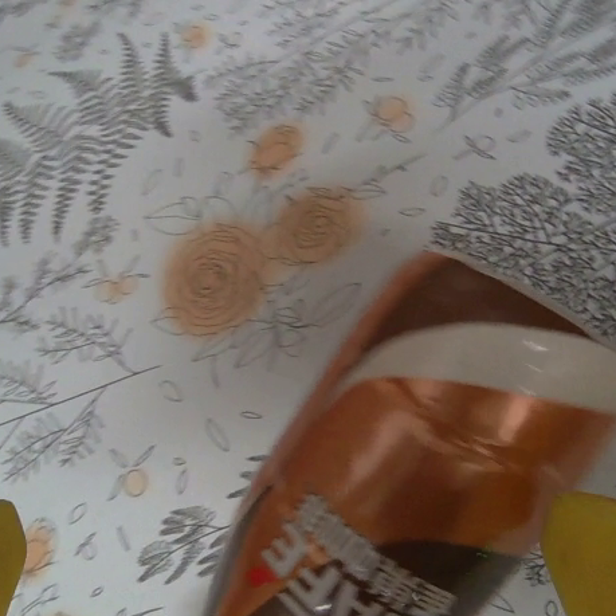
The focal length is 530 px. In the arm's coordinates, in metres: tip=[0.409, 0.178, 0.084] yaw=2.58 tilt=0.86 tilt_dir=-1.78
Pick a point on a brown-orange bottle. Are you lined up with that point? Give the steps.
Brown-orange bottle: pixel (420, 497)
Spot straight below the gripper: (368, 517)
Offset right in the picture ~ 0.024 m
Offset up in the picture ~ 0.003 m
Picture right, in the arm's axes = (cos(yaw), sin(yaw)) = (cos(2.58), sin(2.58)) = (-0.846, 0.533)
Picture up, in the arm's axes = (-sin(yaw), cos(yaw)) = (-0.533, -0.846)
Move = offset right * picture right + offset up * picture up = 0.024 * (-0.846, 0.533) + 0.003 * (-0.533, -0.846) = (-0.022, 0.010) m
Target = tip + move = (0.409, 0.178) + (-0.022, 0.010) = (0.387, 0.188) m
Length of the move = sqrt((-0.022)**2 + 0.010**2) = 0.024 m
Lined up (within 0.02 m)? 0.024 >= 0.02, so no
